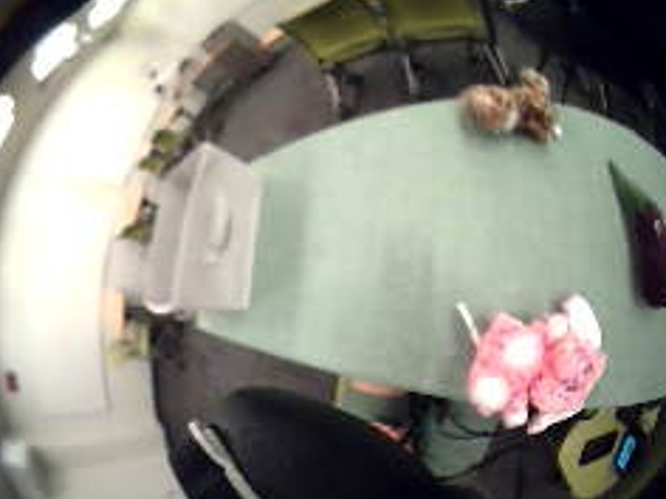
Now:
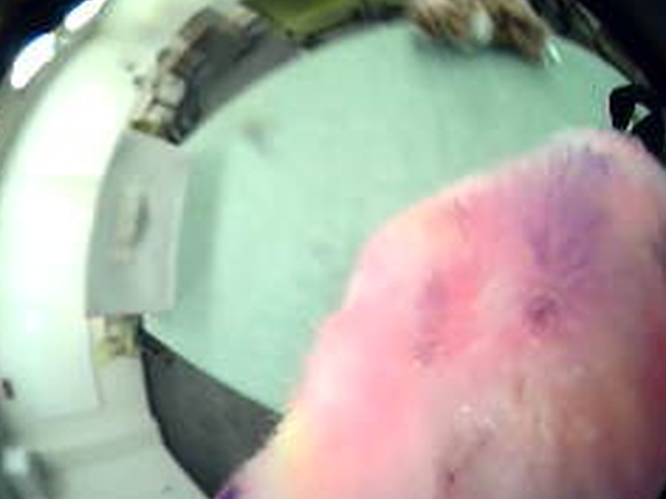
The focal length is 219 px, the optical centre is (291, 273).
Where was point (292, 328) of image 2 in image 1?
[371, 314]
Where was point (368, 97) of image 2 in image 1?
[422, 160]
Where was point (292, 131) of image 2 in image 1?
[365, 175]
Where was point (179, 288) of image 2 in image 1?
[255, 289]
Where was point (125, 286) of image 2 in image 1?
[214, 285]
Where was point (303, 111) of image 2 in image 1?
[373, 161]
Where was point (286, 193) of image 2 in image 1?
[364, 222]
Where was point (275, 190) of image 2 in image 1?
[354, 219]
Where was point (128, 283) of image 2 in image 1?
[216, 282]
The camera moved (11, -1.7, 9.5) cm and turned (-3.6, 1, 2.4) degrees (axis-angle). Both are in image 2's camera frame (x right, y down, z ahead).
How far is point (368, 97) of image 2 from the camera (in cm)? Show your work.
Match in image 1: (422, 160)
Lens distortion: too large to triangulate
Depth: about 18.0 cm
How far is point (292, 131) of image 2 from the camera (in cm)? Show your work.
Match in image 1: (365, 175)
Lens distortion: too large to triangulate
Depth: about 23.6 cm
